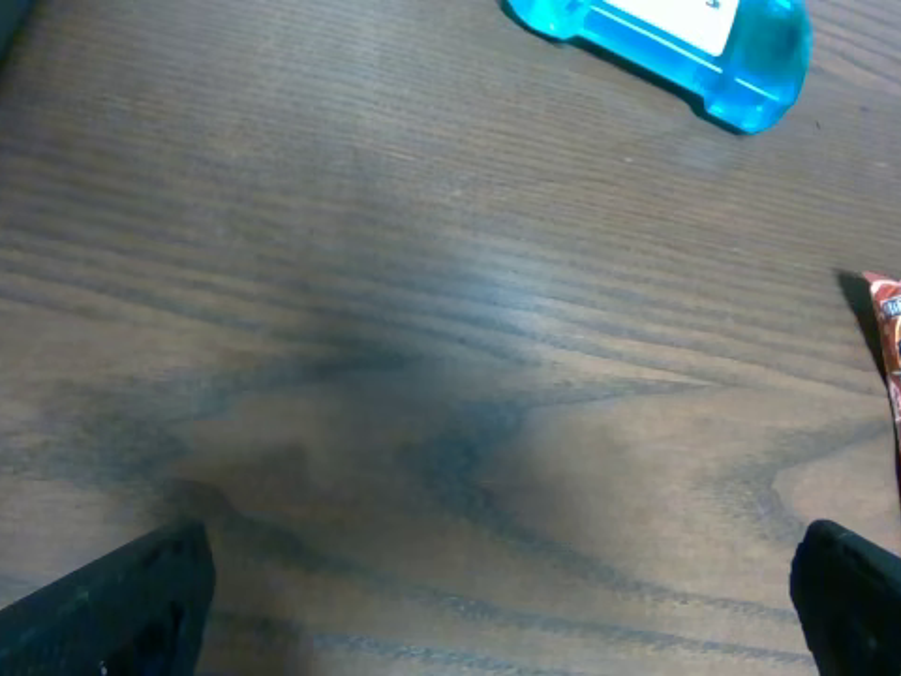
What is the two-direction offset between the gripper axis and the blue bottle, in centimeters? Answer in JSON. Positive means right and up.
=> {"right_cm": 9.4, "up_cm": 7.0}
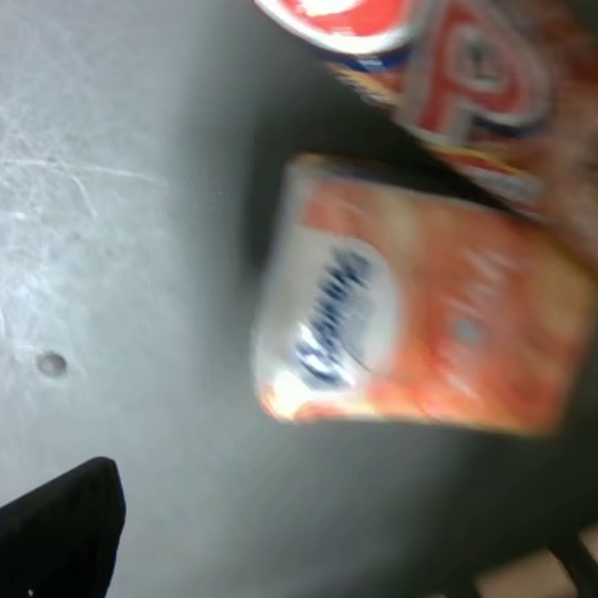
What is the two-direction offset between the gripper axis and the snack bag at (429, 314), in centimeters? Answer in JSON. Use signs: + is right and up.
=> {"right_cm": 1.5, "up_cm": 1.9}
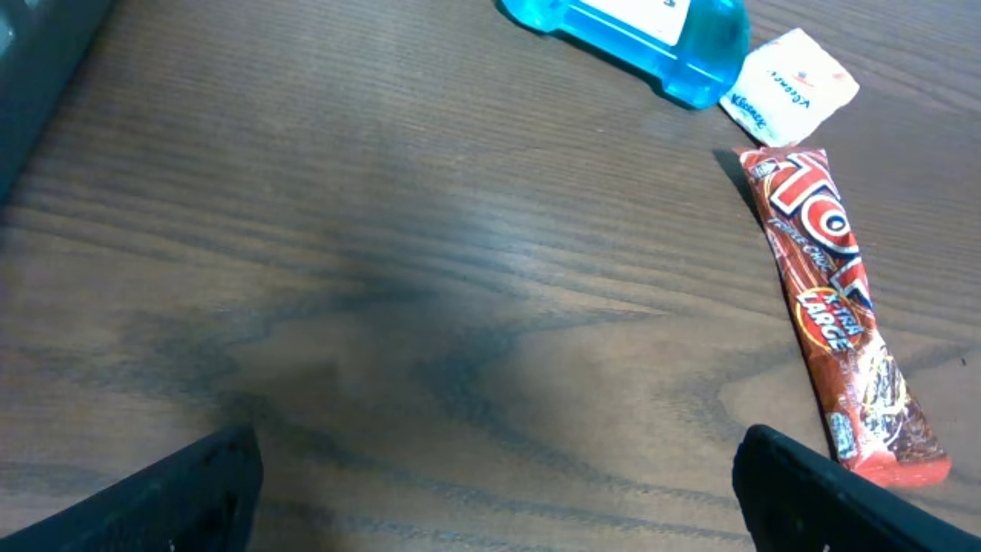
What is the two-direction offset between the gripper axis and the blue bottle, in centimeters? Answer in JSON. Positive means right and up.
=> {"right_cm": 9.4, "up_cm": 7.0}
